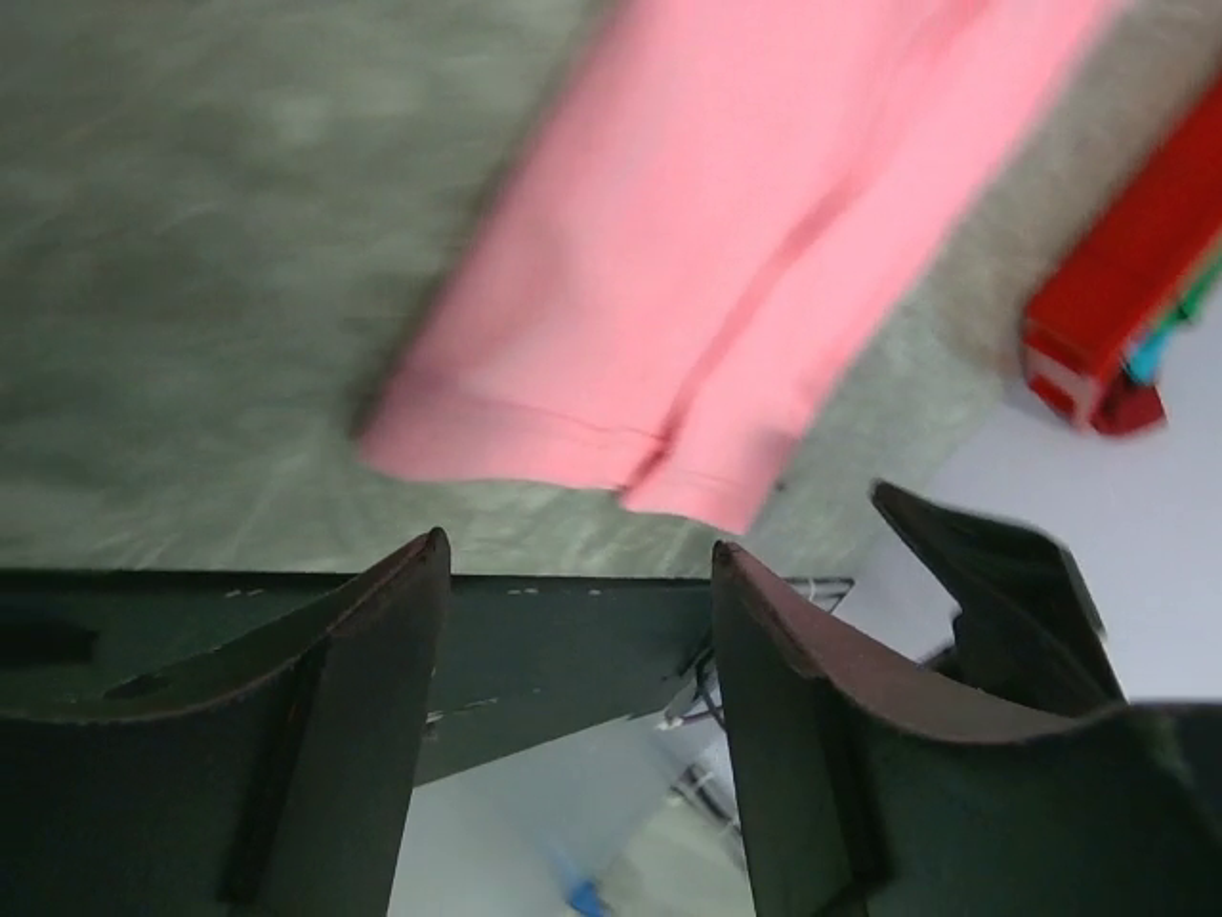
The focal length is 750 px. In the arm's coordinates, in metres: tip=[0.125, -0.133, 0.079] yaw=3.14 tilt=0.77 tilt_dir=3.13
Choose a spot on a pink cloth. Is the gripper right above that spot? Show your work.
Pink cloth: pixel (749, 170)
Going straight down, the gripper lands at: (388, 376)
Error right in the picture ≈ 0.126 m
Error up in the picture ≈ 0.008 m
Picture right, in the arm's axes = (cos(yaw), sin(yaw)) = (cos(3.14), sin(3.14)) = (-1.000, 0.002)
Picture up, in the arm's axes = (-sin(yaw), cos(yaw)) = (-0.002, -1.000)
Move = error right × picture right + error up × picture up = 0.126 × (-1.000, 0.002) + 0.008 × (-0.002, -1.000) = (-0.126, -0.008) m
Goal = tip + move = (0.125, -0.133) + (-0.126, -0.008) = (-0.001, -0.141) m
Length of the move = √((-0.126)² + (-0.008)²) = 0.126 m
Lined up (within 0.02 m)? 0.126 ≥ 0.02, so no
